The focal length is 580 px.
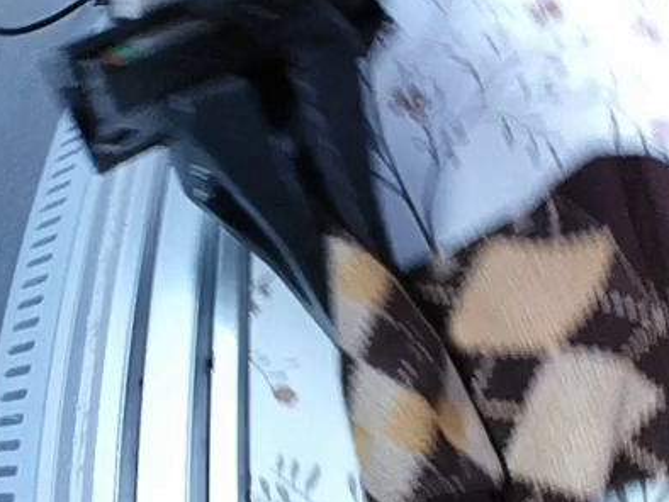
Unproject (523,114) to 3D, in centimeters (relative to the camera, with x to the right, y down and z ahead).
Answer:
(6.9, -5.1, 20.1)

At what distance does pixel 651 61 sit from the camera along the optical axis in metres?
0.194

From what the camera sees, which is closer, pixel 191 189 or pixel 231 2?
pixel 231 2

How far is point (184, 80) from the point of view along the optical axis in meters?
0.134

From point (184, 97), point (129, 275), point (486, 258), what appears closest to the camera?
point (184, 97)

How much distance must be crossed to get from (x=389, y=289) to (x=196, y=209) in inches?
4.48

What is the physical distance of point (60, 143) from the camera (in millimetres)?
299

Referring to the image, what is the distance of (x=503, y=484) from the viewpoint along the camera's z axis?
0.127 m

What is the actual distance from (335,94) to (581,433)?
0.104 m

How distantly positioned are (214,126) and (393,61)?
0.127 meters

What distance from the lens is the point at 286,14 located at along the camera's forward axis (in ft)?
0.473

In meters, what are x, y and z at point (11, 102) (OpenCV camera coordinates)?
(-0.228, -0.108, 0.359)

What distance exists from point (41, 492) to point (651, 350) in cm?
20.7

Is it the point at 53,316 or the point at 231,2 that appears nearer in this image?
the point at 231,2

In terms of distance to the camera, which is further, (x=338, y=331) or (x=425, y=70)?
(x=425, y=70)

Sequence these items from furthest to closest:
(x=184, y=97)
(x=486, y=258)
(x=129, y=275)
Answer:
(x=129, y=275) → (x=486, y=258) → (x=184, y=97)

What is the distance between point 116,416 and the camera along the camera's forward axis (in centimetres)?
19.1

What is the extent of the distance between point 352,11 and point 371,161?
1.88 inches

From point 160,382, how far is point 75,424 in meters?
0.040

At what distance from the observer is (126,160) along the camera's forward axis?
171 millimetres

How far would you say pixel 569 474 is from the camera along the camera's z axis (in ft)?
0.391

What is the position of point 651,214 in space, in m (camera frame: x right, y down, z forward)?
(0.088, -0.011, 0.144)

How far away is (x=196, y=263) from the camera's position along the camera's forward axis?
8.49 inches
